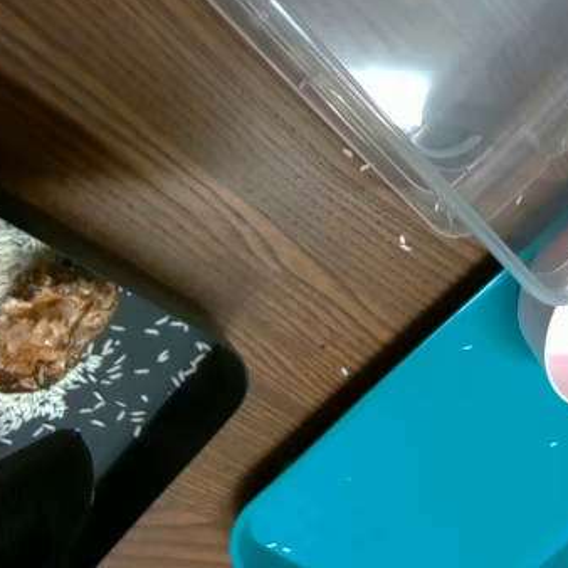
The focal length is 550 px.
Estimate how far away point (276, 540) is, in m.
0.345
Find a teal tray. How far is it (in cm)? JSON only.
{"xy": [454, 476], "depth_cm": 37.6}
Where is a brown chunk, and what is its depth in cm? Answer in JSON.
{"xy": [54, 315], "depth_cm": 21.8}
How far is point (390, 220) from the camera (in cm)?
28.0
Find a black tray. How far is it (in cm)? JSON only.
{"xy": [140, 464], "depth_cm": 27.5}
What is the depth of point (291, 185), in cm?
25.5
